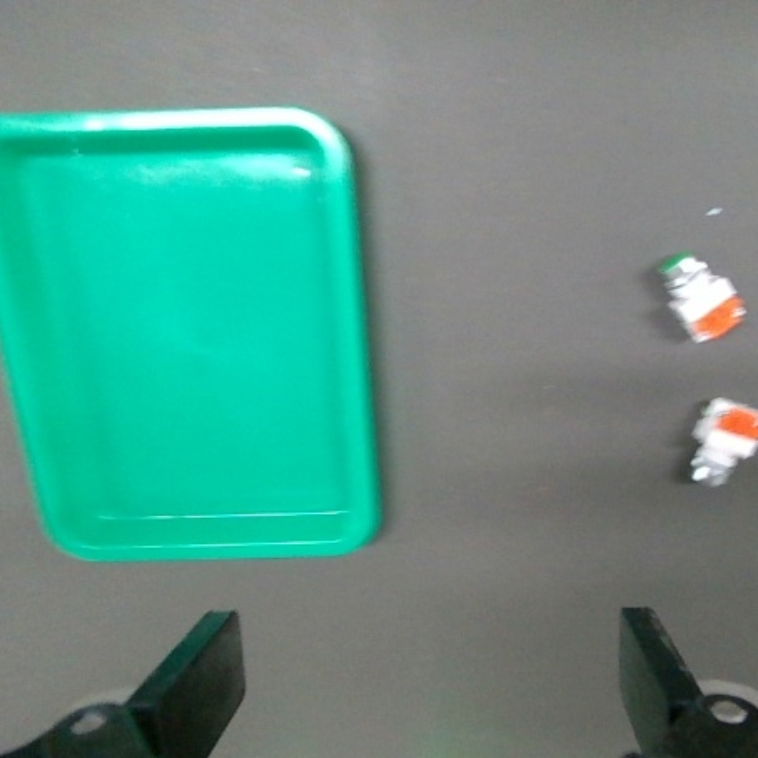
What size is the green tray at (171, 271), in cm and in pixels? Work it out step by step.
True size ≈ 32.9 cm
Edges: (149, 112), (183, 557)
Size in pixels = √((183 − 149)² + (557 − 112)²) = 446 px
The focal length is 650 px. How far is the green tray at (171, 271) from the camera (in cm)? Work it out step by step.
Depth = focal length × true size / size in pixels = 650 × 32.9 / 446 = 47.9 cm
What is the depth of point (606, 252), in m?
0.478
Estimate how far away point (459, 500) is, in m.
0.534
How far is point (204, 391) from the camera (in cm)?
50.5
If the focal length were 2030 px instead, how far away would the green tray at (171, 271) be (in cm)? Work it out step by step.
Depth = focal length × true size / size in pixels = 2030 × 32.9 / 446 = 149.7 cm
